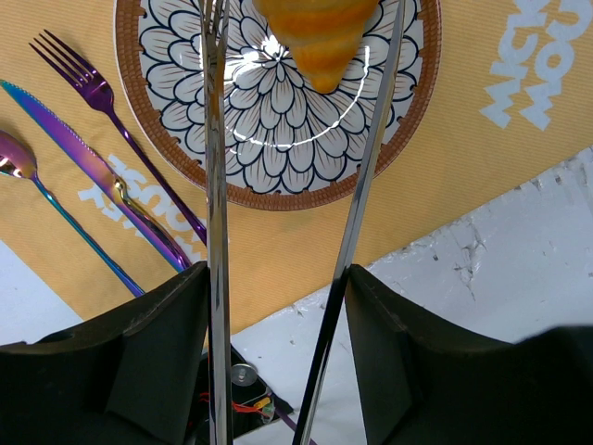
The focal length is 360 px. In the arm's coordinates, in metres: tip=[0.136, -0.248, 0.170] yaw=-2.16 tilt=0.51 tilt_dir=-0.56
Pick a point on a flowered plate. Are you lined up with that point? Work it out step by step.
Flowered plate: at (279, 139)
Where the gripper would land: (288, 188)
Error right in the picture ≈ -0.008 m
Error up in the picture ≈ 0.033 m
Picture right, in the arm's axes = (cos(yaw), sin(yaw)) = (cos(-2.16), sin(-2.16)) = (-0.556, -0.831)
Picture up, in the arm's axes = (-sin(yaw), cos(yaw)) = (0.831, -0.556)
Move = error right × picture right + error up × picture up = -0.008 × (-0.556, -0.831) + 0.033 × (0.831, -0.556) = (0.032, -0.012) m
Goal = tip + move = (0.136, -0.248) + (0.032, -0.012) = (0.168, -0.260) m
Distance to move = √(0.032² + (-0.012)²) = 0.034 m
Lined up (within 0.02 m)? 0.034 ≥ 0.02, so no
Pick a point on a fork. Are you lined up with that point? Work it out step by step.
Fork: at (97, 93)
Where the gripper would land: (288, 188)
Error right in the picture ≈ -0.145 m
Error up in the picture ≈ 0.066 m
Picture right, in the arm's axes = (cos(yaw), sin(yaw)) = (cos(-2.16), sin(-2.16)) = (-0.556, -0.831)
Picture up, in the arm's axes = (-sin(yaw), cos(yaw)) = (0.831, -0.556)
Move = error right × picture right + error up × picture up = -0.145 × (-0.556, -0.831) + 0.066 × (0.831, -0.556) = (0.135, 0.084) m
Goal = tip + move = (0.136, -0.248) + (0.135, 0.084) = (0.271, -0.164) m
Distance to move = √(0.135² + 0.084²) = 0.159 m
Lined up (within 0.02 m)? 0.159 ≥ 0.02, so no
